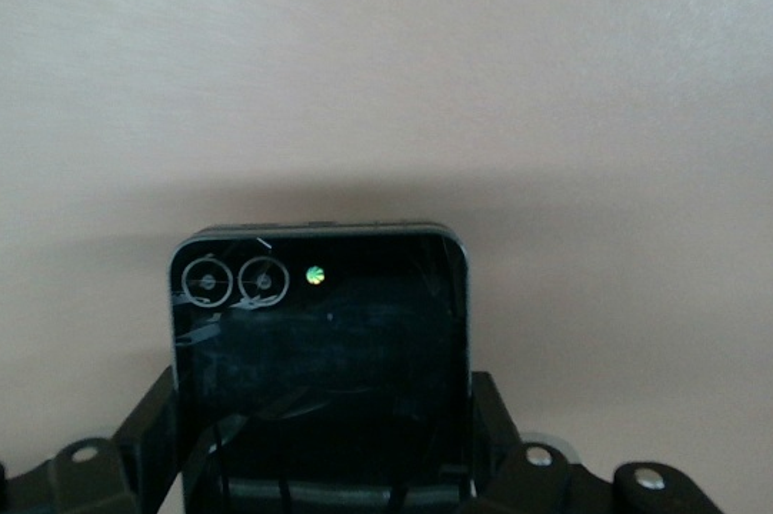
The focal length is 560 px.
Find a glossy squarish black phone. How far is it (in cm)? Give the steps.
Location: (322, 340)
Endpoints: (175, 372), (468, 369)
Size in pixels = √((468 - 175)² + (372 - 369)²) = 293 px
Actual size ≈ 7.0 cm
Distance = focal length × actual size / size in pixels = 560 × 7.0 / 293 = 13.4 cm
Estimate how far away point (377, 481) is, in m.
0.129
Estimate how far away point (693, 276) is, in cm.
22.9
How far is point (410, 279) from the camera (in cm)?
13.0
